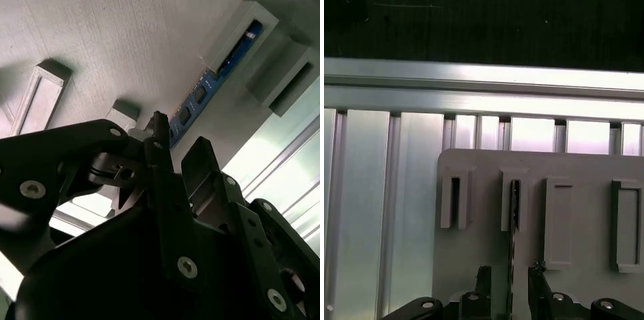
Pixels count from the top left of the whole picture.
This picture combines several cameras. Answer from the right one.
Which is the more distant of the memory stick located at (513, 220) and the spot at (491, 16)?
spot at (491, 16)

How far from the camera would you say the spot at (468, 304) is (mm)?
109

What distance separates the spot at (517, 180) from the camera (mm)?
159

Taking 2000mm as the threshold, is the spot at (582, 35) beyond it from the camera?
no

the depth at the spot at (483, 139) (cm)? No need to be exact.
19

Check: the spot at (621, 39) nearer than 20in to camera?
no

